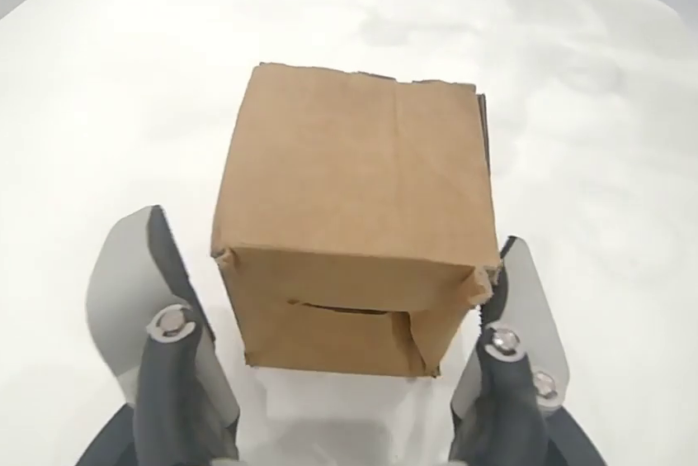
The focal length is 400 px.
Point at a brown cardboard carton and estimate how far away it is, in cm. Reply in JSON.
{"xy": [355, 249], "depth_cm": 9.7}
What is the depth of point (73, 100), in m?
0.239
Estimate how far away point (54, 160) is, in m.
0.211
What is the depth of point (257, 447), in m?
0.143
